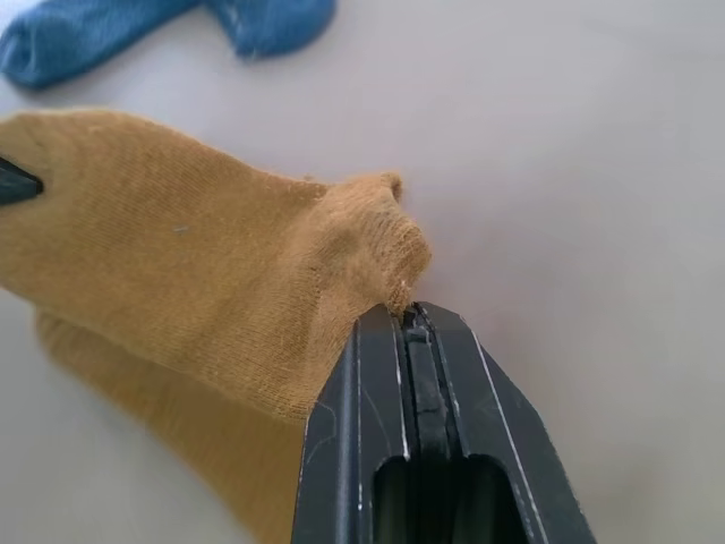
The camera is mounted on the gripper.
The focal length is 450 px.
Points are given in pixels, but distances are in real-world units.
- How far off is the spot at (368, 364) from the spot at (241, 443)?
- 7.4 cm.
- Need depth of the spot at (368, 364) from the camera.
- 6.8 cm.
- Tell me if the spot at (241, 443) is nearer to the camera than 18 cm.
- Yes.
